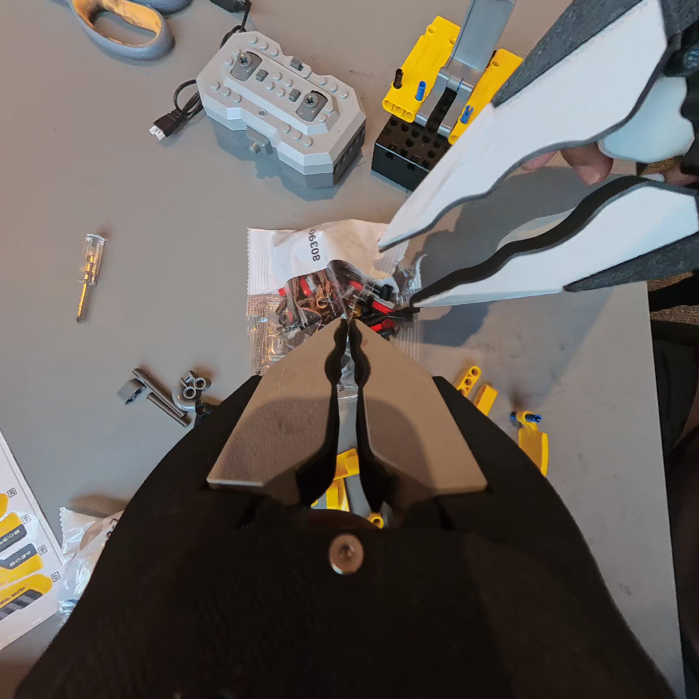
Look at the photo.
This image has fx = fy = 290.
1. Camera-wise, the spot at column 676, row 221 or the spot at column 496, row 485, which is closer?
The spot at column 496, row 485
2. How much further from the lens than the spot at column 367, row 334 is the spot at column 72, row 448?
7 centimeters
3. Quick one: the spot at column 606, row 113 or the spot at column 10, row 425, which is farther out from the camera?
The spot at column 10, row 425
4. Tell me how far into the scene the spot at column 555, row 341 sits, measured from the camera.
20 centimeters
5. Measure the spot at column 606, row 113 to the spot at column 72, row 448, straight line.
30 centimeters
